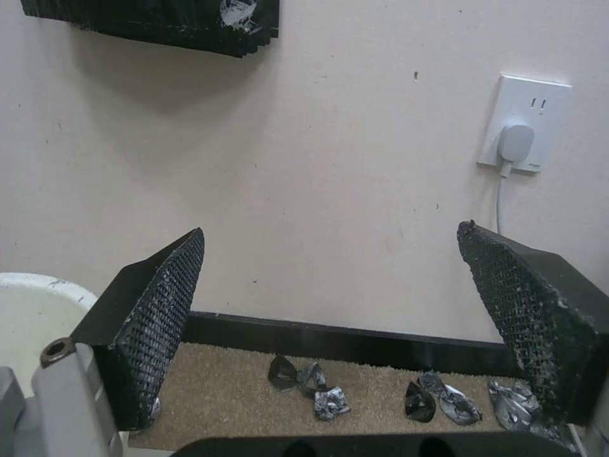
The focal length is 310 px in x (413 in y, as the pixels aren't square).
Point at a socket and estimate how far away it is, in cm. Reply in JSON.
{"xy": [525, 120], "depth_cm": 40.6}
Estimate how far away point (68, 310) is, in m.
0.255
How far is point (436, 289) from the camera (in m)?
0.520
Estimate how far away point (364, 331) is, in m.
0.553
